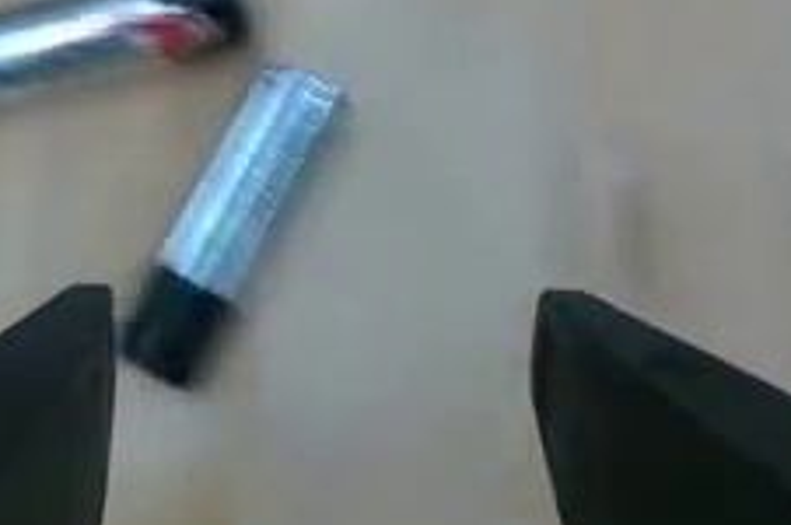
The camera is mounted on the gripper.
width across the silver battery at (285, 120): 1.2cm
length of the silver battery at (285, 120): 3.5cm
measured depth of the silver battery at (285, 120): 16.7cm
